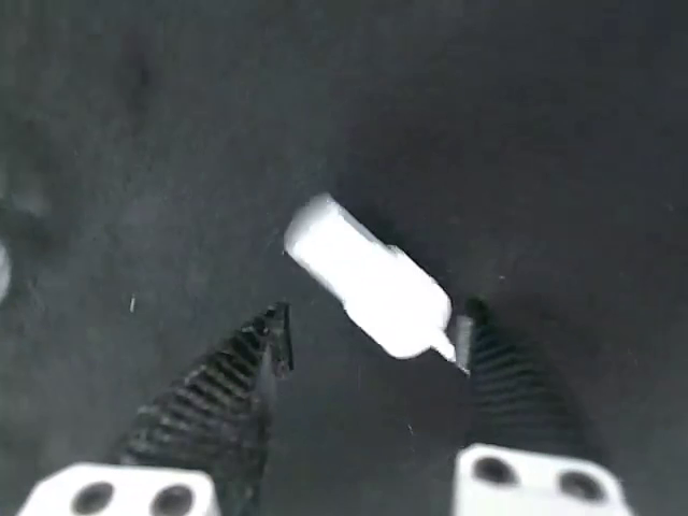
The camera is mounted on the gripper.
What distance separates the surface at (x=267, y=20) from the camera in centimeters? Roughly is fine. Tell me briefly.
It's 12 centimetres away.
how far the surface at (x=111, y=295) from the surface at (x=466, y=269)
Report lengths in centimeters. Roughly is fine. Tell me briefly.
That's roughly 10 centimetres.
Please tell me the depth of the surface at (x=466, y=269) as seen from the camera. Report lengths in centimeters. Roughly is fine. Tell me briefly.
Its depth is about 14 centimetres.
